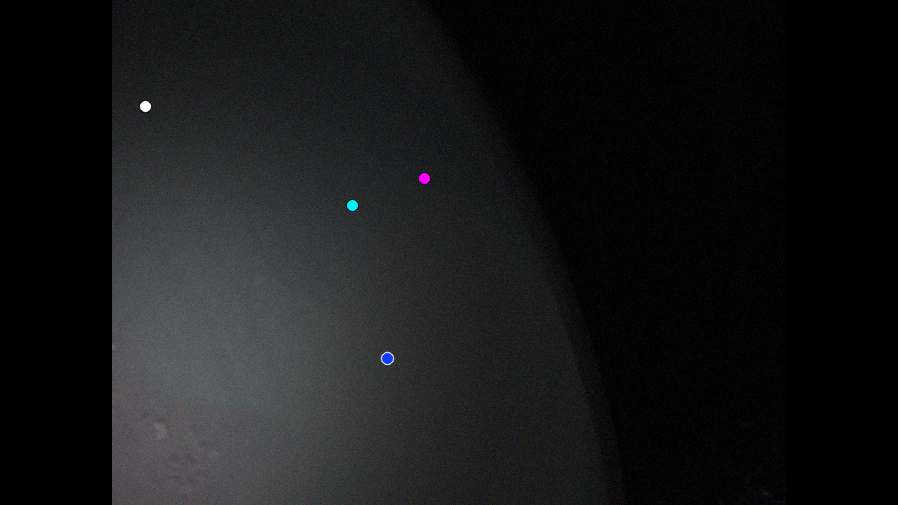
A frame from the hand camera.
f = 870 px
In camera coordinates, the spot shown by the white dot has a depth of 4.4 inches.
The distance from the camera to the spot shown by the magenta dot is 4.0 inches.
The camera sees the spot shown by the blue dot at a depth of 4.3 inches.
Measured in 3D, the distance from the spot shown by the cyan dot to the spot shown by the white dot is 1.1 inches.
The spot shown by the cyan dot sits 4.2 inches from the camera.
